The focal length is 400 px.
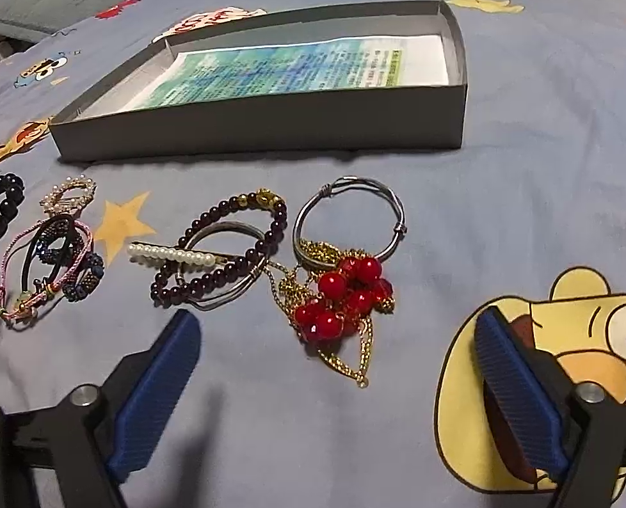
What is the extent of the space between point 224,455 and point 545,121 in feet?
0.759

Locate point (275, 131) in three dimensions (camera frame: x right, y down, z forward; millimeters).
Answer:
(-20, -64, 200)

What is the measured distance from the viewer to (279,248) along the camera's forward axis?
0.563ft

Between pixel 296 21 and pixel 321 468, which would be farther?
pixel 296 21

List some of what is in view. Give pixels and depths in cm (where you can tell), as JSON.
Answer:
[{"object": "silver bangle", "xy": [352, 221]}, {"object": "grey box", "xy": [275, 125], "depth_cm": 19.7}, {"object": "pearl bar clip", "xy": [176, 254], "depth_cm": 17.9}, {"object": "purple bead bracelet", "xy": [217, 260]}]

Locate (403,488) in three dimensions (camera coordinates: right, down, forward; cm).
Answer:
(2.6, 7.3, 10.3)

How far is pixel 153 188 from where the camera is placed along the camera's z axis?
0.217 meters

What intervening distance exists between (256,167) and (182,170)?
4.9cm

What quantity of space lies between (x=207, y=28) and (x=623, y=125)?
379mm

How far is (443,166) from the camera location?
0.175 m

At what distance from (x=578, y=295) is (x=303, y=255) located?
111 millimetres

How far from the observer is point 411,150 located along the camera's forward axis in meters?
0.188

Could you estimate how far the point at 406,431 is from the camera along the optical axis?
0.374 ft

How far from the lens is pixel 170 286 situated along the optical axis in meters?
0.177

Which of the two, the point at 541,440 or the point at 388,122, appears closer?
the point at 541,440

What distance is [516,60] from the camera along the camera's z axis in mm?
253

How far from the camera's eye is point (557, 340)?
0.378 ft

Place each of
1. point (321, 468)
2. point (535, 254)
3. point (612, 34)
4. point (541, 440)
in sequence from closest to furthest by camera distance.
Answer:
point (541, 440) < point (321, 468) < point (535, 254) < point (612, 34)
